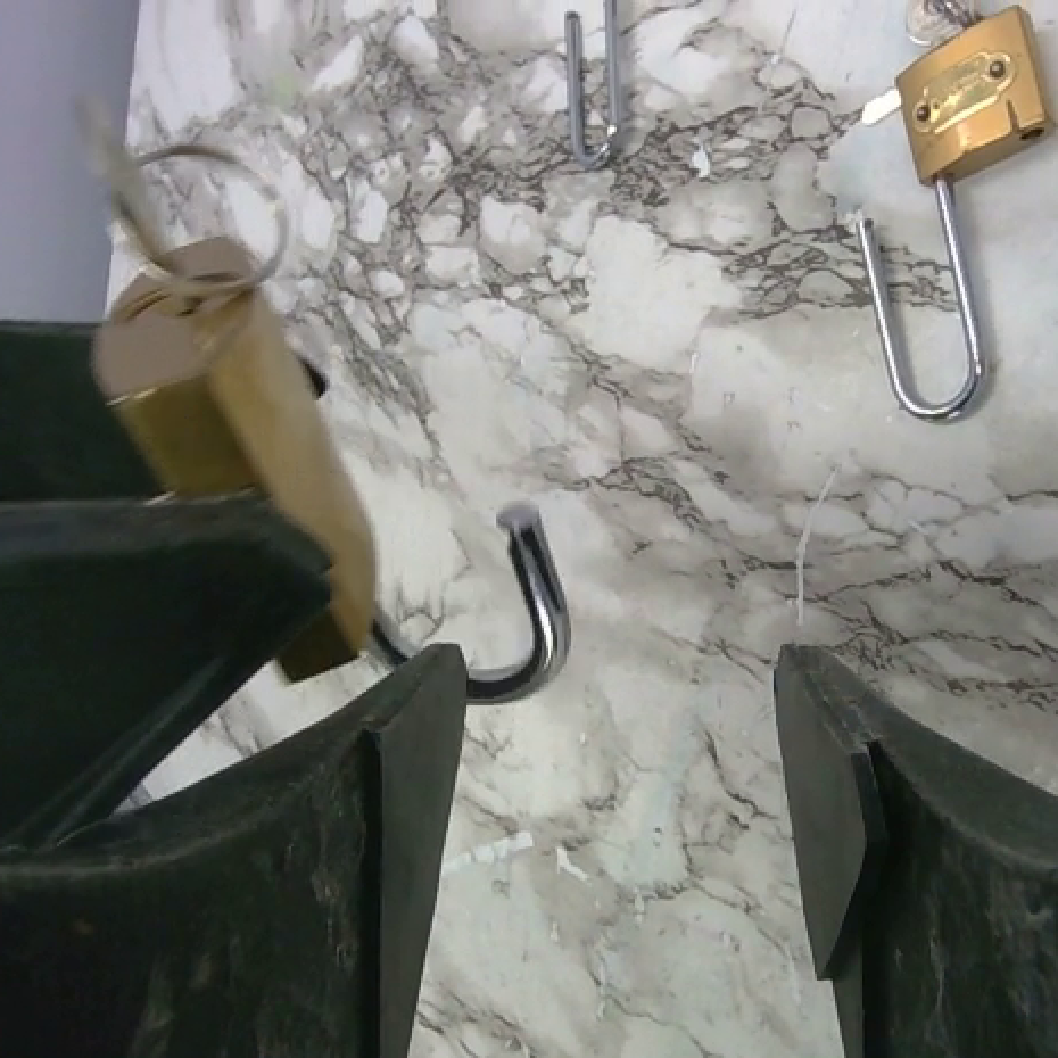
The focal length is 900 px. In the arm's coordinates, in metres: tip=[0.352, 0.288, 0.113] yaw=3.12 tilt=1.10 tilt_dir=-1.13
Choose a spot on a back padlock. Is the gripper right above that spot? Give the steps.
Back padlock: at (972, 108)
Spot straight below the gripper: (620, 660)
Gap right in the picture: about 0.033 m
Gap up in the picture: about 0.115 m
Picture right, in the arm's axes = (cos(yaw), sin(yaw)) = (cos(3.12), sin(3.12)) = (-1.000, 0.022)
Picture up, in the arm's axes = (-sin(yaw), cos(yaw)) = (-0.022, -1.000)
Move = gap right * picture right + gap up * picture up = 0.033 * (-1.000, 0.022) + 0.115 * (-0.022, -1.000) = (-0.036, -0.114) m
New position = tip + move = (0.352, 0.288) + (-0.036, -0.114) = (0.316, 0.174) m
Length of the move = sqrt((-0.036)^2 + (-0.114)^2) = 0.120 m
Lined up (within 0.02 m)? 0.120 >= 0.02, so no
